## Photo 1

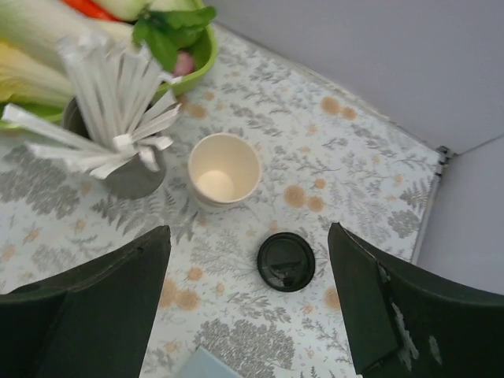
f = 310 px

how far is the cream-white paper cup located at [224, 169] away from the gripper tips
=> About 29.8 cm
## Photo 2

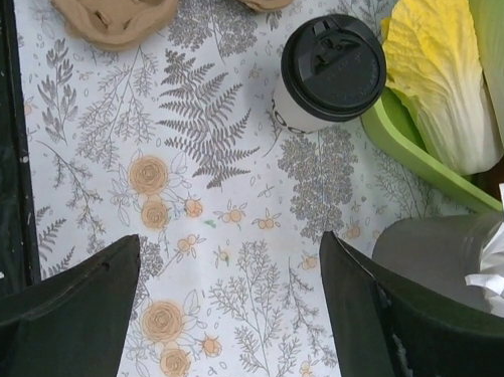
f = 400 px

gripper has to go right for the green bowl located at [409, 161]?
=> Yes
